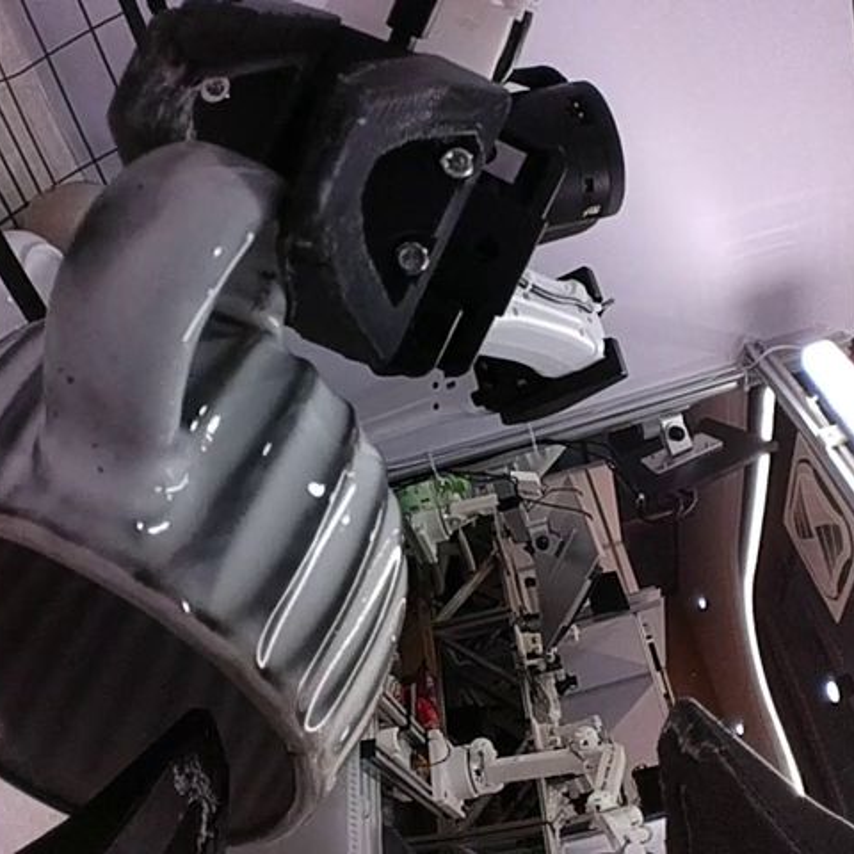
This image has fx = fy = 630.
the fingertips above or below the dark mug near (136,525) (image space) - below
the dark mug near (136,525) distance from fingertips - 5.9 cm
